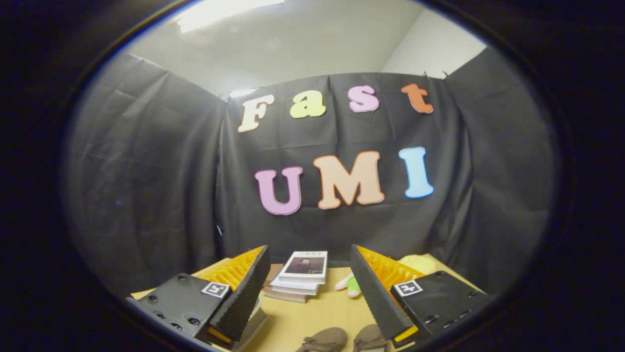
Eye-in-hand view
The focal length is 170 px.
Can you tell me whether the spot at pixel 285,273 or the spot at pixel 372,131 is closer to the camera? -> the spot at pixel 285,273
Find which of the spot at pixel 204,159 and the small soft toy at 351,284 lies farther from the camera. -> the spot at pixel 204,159
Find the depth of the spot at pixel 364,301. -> 384 mm
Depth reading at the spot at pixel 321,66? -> 2005 mm
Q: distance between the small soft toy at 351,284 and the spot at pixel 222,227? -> 939 mm
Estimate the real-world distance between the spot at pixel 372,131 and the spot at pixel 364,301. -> 983 mm
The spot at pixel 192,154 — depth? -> 898 mm
